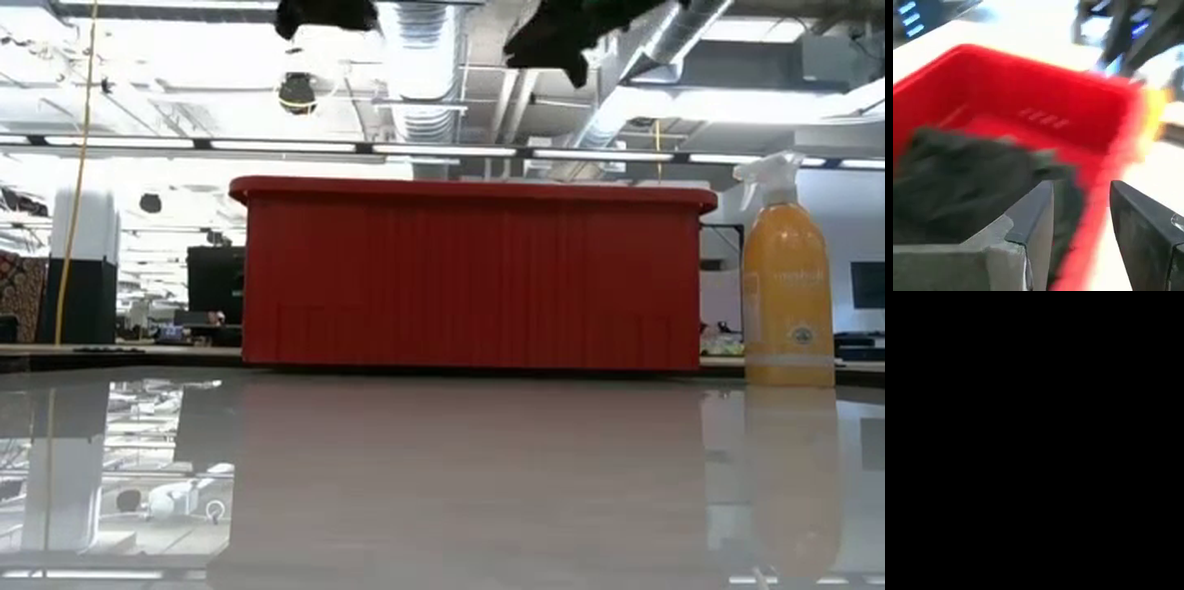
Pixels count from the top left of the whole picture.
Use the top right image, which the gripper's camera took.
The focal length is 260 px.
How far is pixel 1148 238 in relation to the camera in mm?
67

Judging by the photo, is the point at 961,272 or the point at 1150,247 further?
the point at 1150,247

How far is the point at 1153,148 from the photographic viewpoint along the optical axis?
64.3cm

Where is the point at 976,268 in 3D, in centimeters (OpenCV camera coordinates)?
(-0.8, 1.7, 3.6)

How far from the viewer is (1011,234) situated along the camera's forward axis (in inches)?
2.49

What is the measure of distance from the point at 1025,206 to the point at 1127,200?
3.2cm

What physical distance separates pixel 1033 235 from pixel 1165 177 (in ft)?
1.959

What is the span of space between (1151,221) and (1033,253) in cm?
3.2

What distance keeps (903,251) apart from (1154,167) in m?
0.640

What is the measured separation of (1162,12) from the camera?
221 millimetres

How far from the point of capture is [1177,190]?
55.7 cm

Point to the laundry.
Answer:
(966, 178)

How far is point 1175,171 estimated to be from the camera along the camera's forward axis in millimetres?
593

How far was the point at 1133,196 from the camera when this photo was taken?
85mm

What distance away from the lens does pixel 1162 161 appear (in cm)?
61.4

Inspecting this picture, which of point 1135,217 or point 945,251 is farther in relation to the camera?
point 1135,217

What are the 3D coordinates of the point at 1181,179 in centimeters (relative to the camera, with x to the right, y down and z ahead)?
(32.8, 7.7, 57.7)
